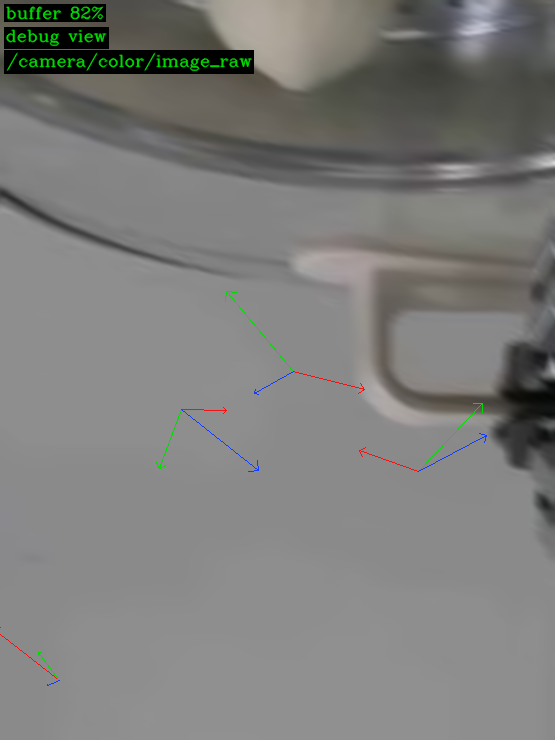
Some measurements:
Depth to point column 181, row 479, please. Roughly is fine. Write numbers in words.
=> fifty-seven centimetres
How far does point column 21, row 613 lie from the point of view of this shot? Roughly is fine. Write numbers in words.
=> fifty-six centimetres
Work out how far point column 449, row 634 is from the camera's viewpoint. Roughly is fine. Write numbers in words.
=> fifty-seven centimetres
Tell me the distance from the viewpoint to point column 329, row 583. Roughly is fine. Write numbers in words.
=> fifty-seven centimetres
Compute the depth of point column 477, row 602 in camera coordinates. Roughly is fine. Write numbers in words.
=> fifty-eight centimetres
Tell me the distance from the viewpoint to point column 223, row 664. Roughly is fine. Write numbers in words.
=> fifty-six centimetres
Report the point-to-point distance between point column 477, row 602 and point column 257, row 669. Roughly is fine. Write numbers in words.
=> eighteen centimetres
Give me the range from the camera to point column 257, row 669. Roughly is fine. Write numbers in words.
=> fifty-six centimetres
